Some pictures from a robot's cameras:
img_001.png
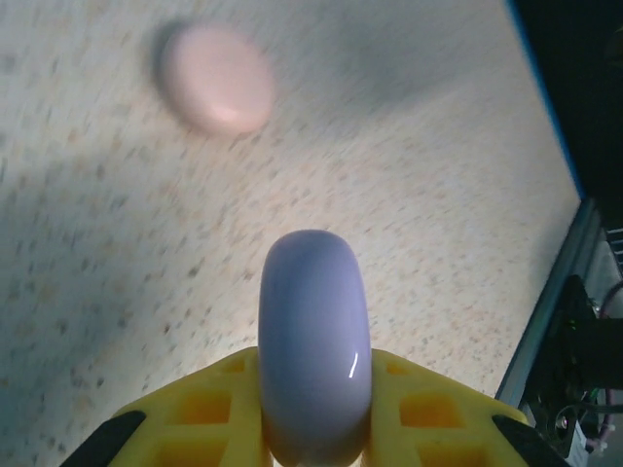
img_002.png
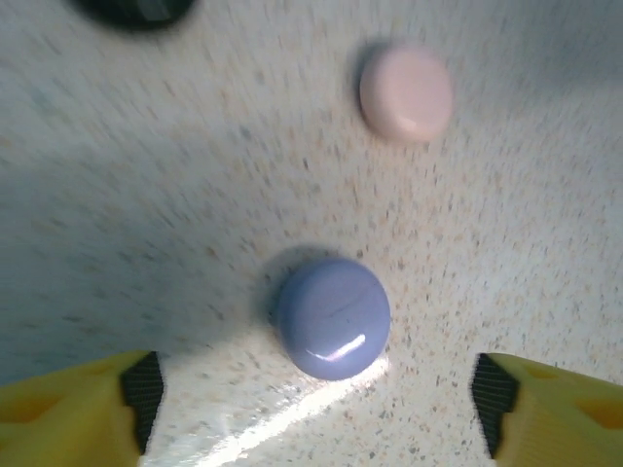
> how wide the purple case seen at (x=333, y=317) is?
48 mm
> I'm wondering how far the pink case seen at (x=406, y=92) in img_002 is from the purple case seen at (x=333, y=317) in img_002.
106 mm
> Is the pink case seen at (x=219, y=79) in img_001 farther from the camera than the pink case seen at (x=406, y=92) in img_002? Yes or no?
no
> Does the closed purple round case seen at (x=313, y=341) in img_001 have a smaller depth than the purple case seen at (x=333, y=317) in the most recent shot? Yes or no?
yes
